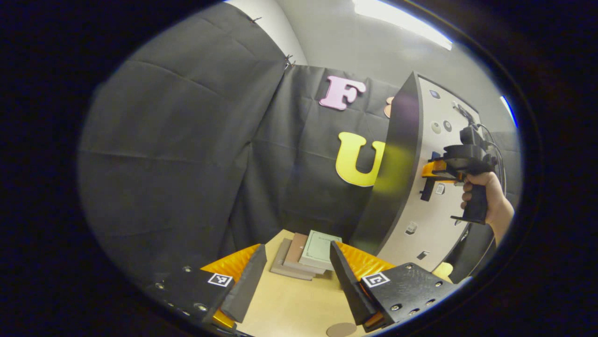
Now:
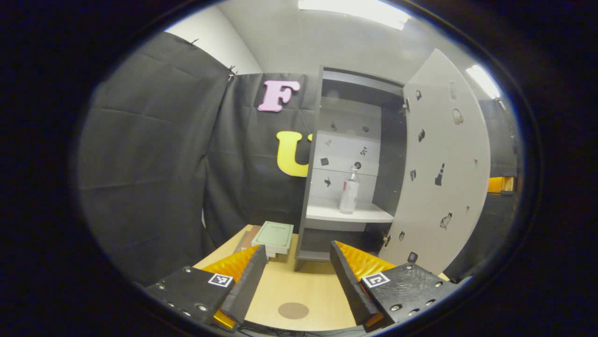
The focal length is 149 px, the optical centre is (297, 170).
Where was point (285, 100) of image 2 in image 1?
[350, 99]
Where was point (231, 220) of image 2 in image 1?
[265, 222]
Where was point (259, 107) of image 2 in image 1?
[322, 102]
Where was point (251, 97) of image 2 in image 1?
[312, 89]
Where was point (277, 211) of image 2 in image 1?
[323, 220]
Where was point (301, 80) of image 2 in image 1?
[366, 82]
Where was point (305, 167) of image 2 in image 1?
[366, 177]
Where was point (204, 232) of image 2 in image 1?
[228, 231]
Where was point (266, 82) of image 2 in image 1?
[329, 77]
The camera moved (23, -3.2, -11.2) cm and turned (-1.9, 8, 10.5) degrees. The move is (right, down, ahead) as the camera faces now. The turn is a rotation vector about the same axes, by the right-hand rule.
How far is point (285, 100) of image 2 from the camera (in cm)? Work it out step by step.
Same point in image 1: (350, 99)
Lens distortion: too large to triangulate
Depth ≈ 104.5 cm
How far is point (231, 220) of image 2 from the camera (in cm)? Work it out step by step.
Same point in image 1: (265, 222)
Lens distortion: too large to triangulate
Depth ≈ 98.7 cm
